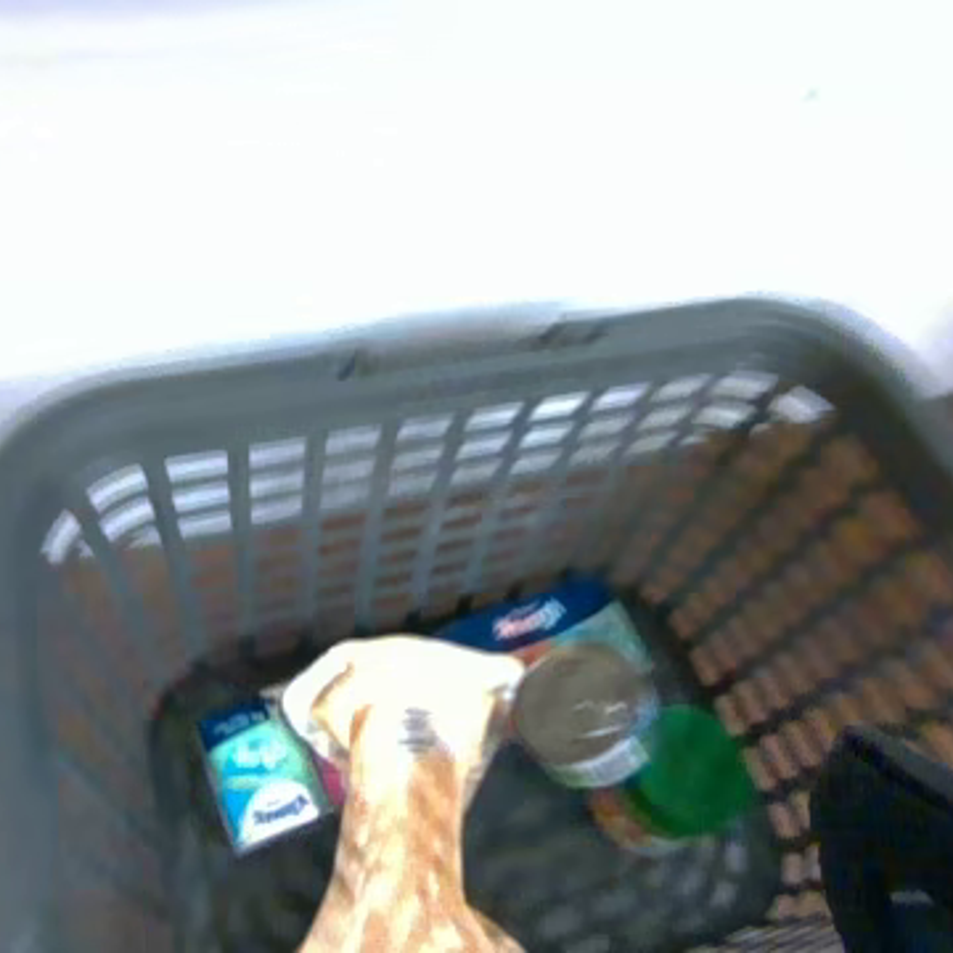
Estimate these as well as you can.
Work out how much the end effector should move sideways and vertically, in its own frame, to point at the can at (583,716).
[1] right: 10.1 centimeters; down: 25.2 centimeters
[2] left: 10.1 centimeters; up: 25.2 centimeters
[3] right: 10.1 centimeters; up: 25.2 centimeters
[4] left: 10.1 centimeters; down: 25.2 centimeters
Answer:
1
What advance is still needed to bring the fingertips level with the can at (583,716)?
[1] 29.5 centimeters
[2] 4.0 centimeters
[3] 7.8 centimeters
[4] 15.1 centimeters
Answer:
1
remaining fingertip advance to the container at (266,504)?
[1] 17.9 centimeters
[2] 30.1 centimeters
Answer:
2
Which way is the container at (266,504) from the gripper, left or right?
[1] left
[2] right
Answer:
1
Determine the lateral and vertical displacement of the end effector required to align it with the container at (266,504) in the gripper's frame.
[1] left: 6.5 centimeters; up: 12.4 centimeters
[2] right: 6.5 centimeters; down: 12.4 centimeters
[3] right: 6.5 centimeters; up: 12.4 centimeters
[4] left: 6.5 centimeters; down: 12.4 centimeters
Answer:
4
